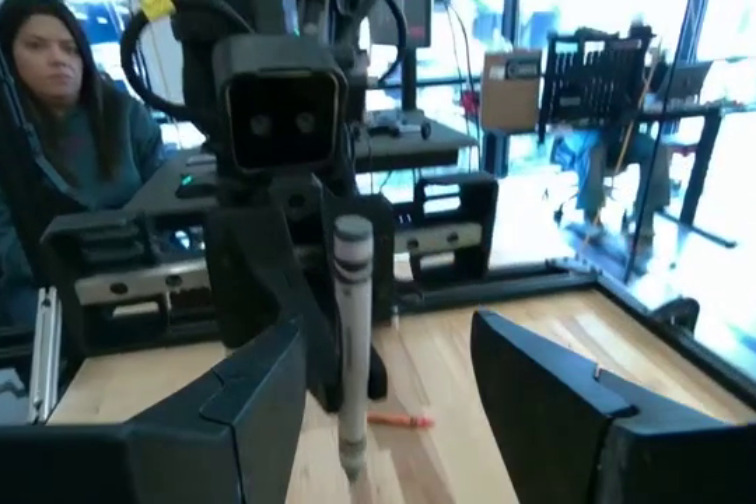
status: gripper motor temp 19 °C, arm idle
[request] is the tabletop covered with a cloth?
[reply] No, it's bare wood.
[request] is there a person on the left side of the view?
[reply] Yes, at the upper left.
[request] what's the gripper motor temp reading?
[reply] 19 °C
[request] In gripper-forward terms, how far away is the orange crayon at (396, 417) from the tips, in m? Just the number.
[reply] 0.282
[request] What's the left-right separation from the fingertips to the grey crayon at (352, 322), in m? Just the number. Use signs: + is right.
[reply] -0.011
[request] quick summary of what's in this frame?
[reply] A wrist-camera view of open black gripper jaws over a wooden tabletop, facing another black robot arm that holds a grey crayon-like stick, with people and desks in the background.
[request] i need the depth for the grey crayon at (352, 322)
(in m) Just the number.
[reply] 0.115
